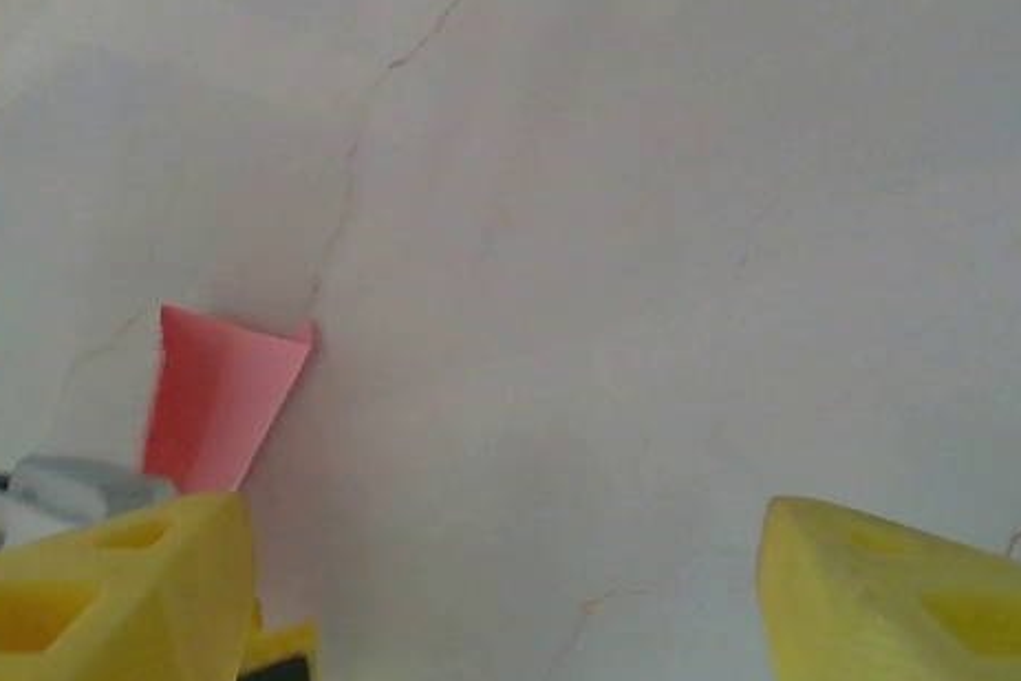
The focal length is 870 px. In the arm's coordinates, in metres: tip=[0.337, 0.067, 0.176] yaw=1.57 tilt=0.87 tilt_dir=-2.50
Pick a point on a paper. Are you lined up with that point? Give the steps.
Paper: at (226, 380)
Spot straight below the gripper: (869, 458)
Error right in the image ≈ -0.264 m
Error up in the image ≈ 0.022 m
Image right, in the arm's axes = (cos(yaw), sin(yaw)) = (cos(1.57), sin(1.57)) = (0.001, 1.000)
Image up, in the arm's axes = (-sin(yaw), cos(yaw)) = (-1.000, 0.001)
Move = error right × image right + error up × image up = -0.264 × (0.001, 1.000) + 0.022 × (-1.000, 0.001) = (-0.022, -0.264) m
New position = tip + move = (0.337, 0.067) + (-0.022, -0.264) = (0.315, -0.197) m
Distance to move = √((-0.022)² + (-0.264)²) = 0.265 m
Lined up (within 0.02 m)? 0.265 ≥ 0.02, so no
